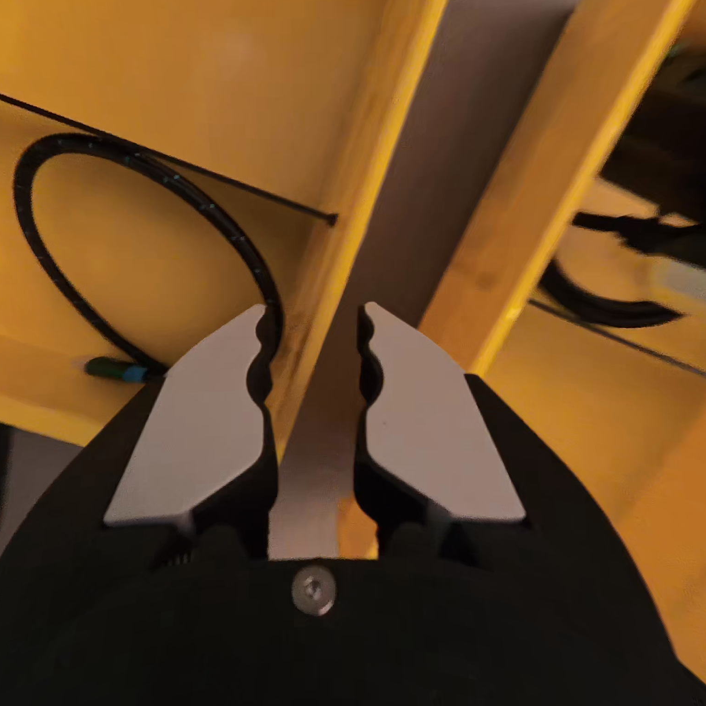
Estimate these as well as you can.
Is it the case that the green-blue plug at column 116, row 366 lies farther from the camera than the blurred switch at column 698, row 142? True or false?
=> true
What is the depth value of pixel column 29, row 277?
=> 20 centimeters
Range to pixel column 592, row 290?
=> 23 centimeters
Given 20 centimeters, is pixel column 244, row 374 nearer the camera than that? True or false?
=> true
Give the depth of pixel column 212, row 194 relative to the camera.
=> 19 centimeters
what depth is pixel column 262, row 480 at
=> 7 centimeters
